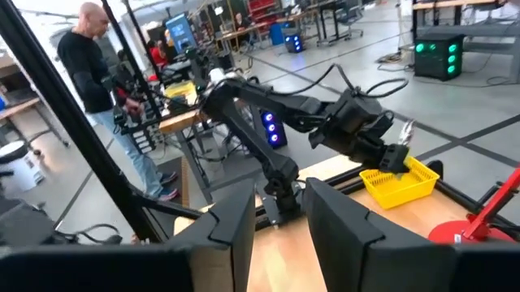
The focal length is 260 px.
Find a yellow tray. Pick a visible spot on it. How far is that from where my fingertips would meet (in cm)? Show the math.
Where the fingertips would meet: pixel (284, 189), depth ~ 10.9 cm
Yellow tray: pixel (392, 191), depth ~ 69.1 cm
Ahead = object depth - fingertip depth = 69.1 - 10.9 = 58.2 cm
Right of the fingertips ~ 34.3 cm
Down from the fingertips ~ 10.5 cm
Straight-line distance = sqrt(ahead**2 + right**2 + down**2) = sqrt(58.2**2 + 34.3**2 + 10.5**2) = 68.4 cm
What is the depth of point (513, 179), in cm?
44.6
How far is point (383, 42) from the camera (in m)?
5.019
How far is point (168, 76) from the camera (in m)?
3.057
